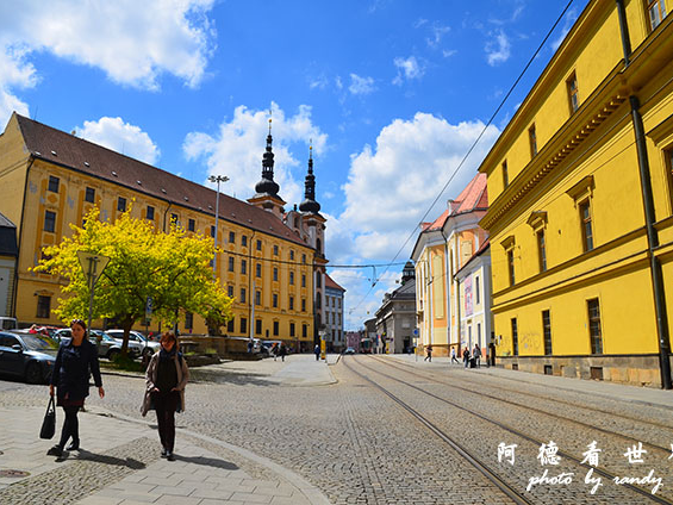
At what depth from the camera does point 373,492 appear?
5358mm

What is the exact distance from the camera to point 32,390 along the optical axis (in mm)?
13229

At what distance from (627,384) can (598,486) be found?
1485 cm

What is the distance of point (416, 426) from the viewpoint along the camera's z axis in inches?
377

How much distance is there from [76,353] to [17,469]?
1.60m

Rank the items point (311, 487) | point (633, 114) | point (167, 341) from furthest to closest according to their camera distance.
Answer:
point (633, 114), point (167, 341), point (311, 487)

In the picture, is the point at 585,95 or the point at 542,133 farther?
the point at 542,133

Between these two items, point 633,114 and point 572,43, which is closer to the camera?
point 633,114

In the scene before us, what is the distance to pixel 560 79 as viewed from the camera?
24047 mm

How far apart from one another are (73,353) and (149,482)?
2.33 meters

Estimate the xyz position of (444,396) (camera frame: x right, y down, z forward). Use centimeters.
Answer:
(318, 421, 1543)

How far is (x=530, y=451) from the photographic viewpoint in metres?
7.26

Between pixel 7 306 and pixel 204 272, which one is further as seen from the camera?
pixel 7 306

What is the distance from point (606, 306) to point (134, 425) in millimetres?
17583

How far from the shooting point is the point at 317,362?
43543mm

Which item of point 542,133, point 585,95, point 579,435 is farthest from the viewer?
point 542,133

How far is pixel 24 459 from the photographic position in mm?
5997

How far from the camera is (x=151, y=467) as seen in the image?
19.6 ft

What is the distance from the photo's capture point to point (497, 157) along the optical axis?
33.3 m

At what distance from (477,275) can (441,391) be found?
83.7ft

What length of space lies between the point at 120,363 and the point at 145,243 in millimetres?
5167

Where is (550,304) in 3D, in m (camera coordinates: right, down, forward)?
(10.23, 2.48, 25.19)

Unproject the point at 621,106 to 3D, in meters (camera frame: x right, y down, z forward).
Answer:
(10.14, -5.20, 18.84)
